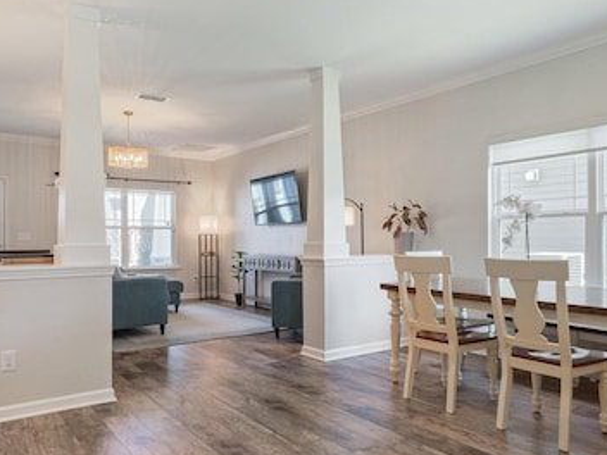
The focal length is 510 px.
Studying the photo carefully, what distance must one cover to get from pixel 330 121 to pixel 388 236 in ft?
5.60

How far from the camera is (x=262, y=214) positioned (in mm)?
7947

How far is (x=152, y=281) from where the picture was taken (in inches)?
213

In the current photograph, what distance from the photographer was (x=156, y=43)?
13.3 ft

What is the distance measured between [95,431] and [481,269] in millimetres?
3486

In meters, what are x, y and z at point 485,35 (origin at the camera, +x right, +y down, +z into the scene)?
(1.38, -1.46, 3.92)

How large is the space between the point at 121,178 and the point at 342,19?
5815 millimetres

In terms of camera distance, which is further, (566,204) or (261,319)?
(261,319)

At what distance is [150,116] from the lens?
6433 mm

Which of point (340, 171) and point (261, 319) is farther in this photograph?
point (261, 319)

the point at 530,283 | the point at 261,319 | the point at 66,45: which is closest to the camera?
the point at 530,283

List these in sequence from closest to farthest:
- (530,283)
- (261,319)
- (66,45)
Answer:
(530,283), (66,45), (261,319)

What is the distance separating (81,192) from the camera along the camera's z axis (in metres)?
3.34

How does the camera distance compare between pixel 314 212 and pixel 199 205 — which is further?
pixel 199 205

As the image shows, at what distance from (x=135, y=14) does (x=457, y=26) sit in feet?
7.56

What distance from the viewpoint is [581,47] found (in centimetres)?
402

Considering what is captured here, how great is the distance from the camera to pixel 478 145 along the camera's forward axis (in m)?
4.78

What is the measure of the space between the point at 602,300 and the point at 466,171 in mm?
2308

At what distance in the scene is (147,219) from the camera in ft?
28.7

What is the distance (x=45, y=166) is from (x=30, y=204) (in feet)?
2.04

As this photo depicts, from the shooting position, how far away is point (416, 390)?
3.55 metres

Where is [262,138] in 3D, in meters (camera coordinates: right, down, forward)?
(-0.63, -1.37, 7.88)

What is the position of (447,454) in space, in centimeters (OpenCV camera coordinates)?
(71, 112, 251)
